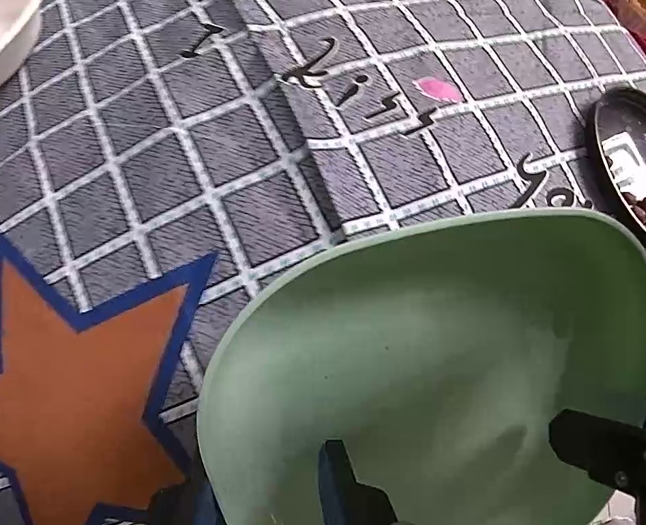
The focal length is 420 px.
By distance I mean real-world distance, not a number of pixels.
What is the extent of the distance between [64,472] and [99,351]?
0.204 ft

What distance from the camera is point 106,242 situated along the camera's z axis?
17.5 cm

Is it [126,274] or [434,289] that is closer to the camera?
[434,289]

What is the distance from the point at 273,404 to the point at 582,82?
0.25 meters

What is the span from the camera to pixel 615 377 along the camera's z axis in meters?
0.12

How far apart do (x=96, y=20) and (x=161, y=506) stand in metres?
0.26

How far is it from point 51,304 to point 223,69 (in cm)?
14.4

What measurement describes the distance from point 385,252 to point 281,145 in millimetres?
104

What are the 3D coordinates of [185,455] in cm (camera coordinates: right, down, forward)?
(-5.8, 8.1, 15.7)

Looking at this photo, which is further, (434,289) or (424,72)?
(424,72)

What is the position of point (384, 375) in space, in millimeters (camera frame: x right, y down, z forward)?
(20, 36, 131)

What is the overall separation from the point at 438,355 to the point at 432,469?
4.2cm

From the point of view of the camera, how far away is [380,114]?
194 millimetres

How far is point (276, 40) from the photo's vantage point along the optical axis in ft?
0.64

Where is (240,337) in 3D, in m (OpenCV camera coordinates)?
(-0.021, 0.019, 0.106)

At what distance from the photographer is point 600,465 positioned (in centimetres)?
10.7

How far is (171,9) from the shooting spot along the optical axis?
0.667 ft

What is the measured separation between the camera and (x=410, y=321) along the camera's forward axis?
12.9cm

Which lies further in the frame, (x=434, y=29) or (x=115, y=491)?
(x=434, y=29)

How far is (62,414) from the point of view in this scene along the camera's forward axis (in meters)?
0.16

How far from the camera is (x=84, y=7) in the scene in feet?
0.67
